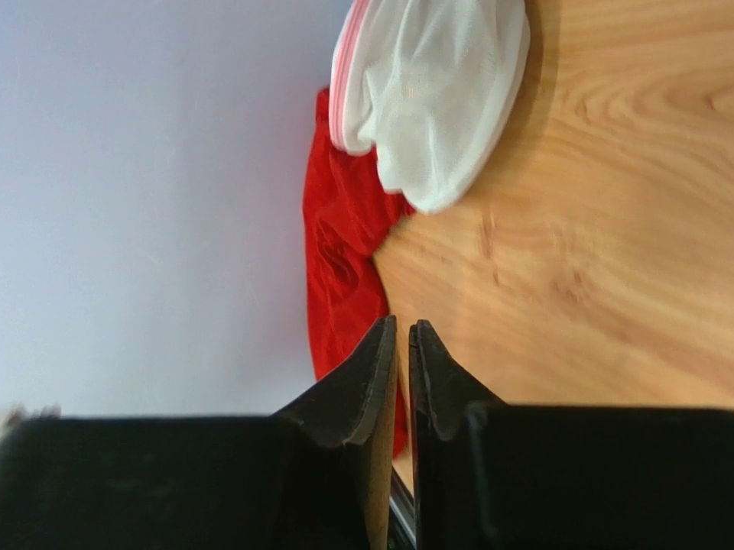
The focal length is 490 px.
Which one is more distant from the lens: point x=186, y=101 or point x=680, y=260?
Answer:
Point x=186, y=101
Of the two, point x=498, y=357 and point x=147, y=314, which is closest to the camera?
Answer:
Point x=498, y=357
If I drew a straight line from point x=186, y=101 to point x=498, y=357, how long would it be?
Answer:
483 millimeters
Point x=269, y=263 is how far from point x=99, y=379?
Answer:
262 millimeters
